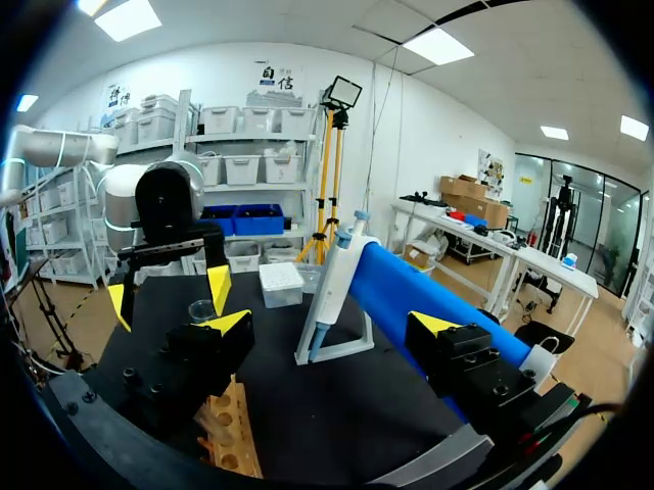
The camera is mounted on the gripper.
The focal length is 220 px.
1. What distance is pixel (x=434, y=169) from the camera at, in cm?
~290.0 centimetres
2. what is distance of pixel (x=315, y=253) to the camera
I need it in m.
~2.068 metres
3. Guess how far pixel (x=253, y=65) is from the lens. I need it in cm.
~165.2 centimetres
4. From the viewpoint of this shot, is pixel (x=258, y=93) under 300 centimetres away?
Yes
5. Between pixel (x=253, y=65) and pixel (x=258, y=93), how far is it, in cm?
~37.1 centimetres
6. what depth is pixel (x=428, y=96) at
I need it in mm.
~2468 millimetres
